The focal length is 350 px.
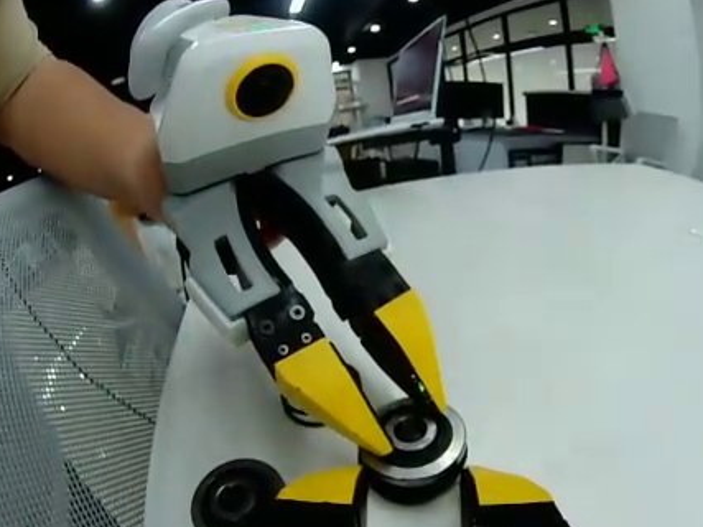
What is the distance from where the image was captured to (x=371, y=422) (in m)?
0.11

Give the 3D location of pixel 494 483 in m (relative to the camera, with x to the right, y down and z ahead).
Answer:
(0.039, 0.063, 0.080)

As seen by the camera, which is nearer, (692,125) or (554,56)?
(692,125)

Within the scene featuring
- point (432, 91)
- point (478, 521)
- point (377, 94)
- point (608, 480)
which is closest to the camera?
point (478, 521)

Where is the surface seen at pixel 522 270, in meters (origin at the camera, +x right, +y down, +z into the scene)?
(0.135, 0.004, 0.254)

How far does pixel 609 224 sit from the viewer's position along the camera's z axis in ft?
1.06

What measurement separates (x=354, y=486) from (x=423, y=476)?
27 millimetres

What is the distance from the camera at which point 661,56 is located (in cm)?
112.2

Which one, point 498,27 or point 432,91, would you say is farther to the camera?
point 498,27

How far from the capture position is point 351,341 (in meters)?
0.21

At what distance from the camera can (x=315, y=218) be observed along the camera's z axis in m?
0.15

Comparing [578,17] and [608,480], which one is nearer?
[608,480]

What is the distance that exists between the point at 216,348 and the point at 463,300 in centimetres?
17.4

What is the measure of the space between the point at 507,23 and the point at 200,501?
4.13 m

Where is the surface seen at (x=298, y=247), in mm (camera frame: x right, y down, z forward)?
(-25, -8, 167)

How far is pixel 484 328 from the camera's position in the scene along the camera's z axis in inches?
7.68

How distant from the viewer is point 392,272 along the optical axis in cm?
13.7

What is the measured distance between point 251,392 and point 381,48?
4863 millimetres

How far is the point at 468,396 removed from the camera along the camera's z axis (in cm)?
14.9

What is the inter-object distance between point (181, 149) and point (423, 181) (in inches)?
21.61

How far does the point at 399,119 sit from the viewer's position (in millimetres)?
836

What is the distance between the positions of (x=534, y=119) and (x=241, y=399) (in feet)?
10.18

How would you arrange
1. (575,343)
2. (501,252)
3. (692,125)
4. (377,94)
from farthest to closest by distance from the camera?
(377,94), (692,125), (501,252), (575,343)
